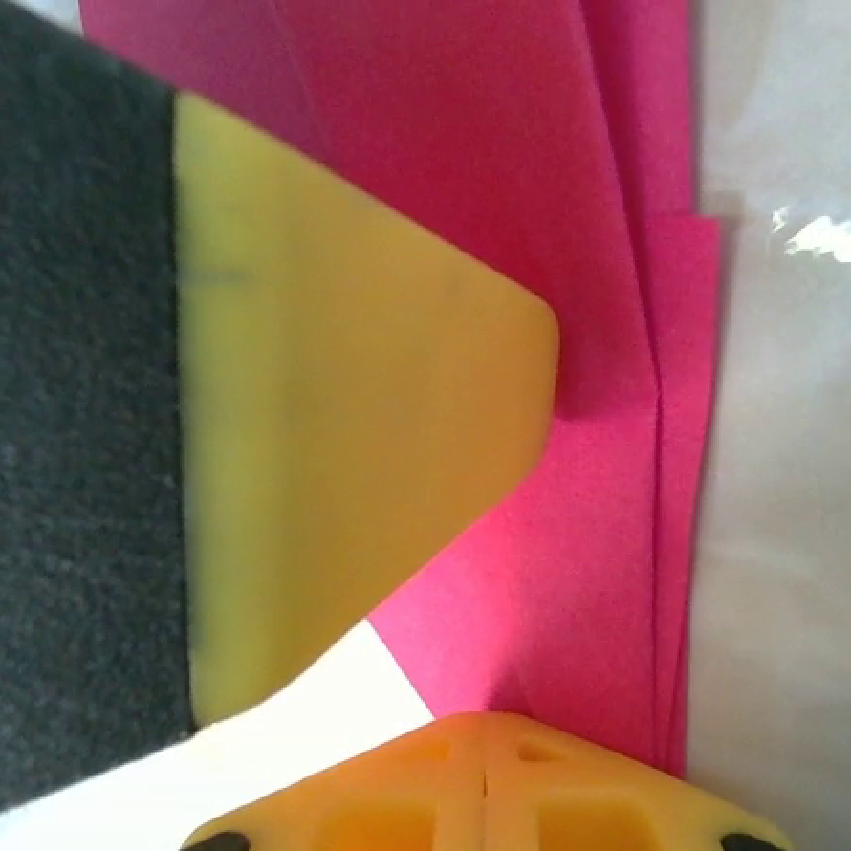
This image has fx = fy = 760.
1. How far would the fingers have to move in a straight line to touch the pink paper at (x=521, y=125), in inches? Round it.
3 inches
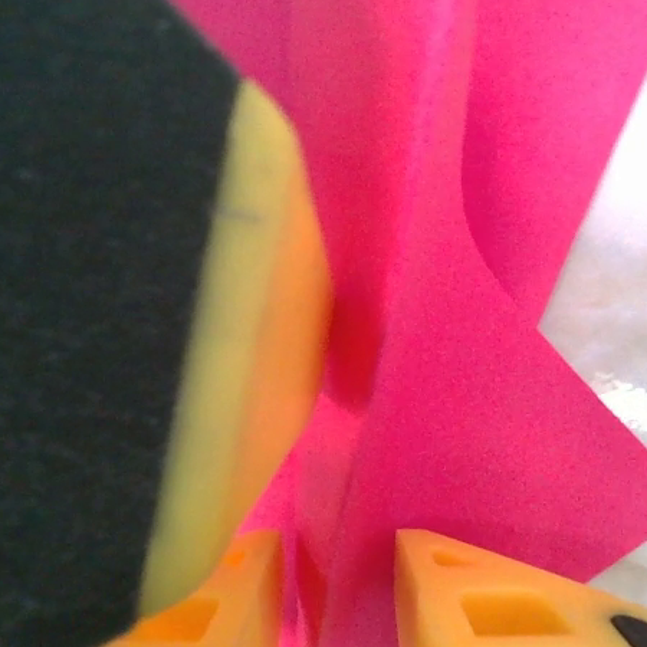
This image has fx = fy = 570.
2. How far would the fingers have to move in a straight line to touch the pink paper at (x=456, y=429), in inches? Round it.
1 inch
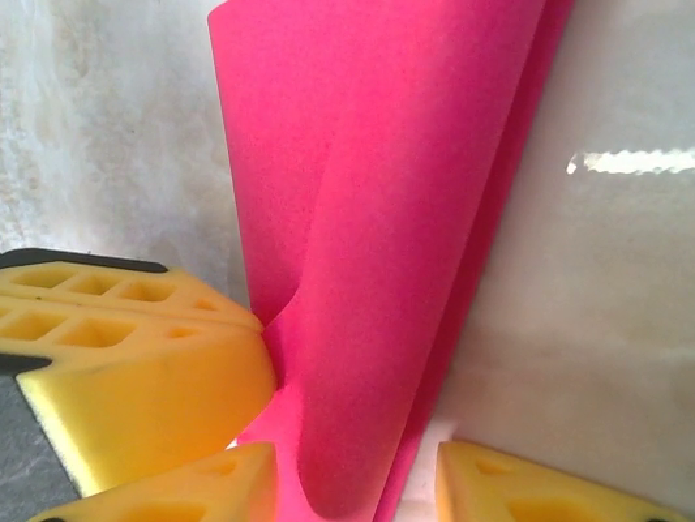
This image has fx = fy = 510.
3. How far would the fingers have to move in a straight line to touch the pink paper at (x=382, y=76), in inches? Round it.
3 inches
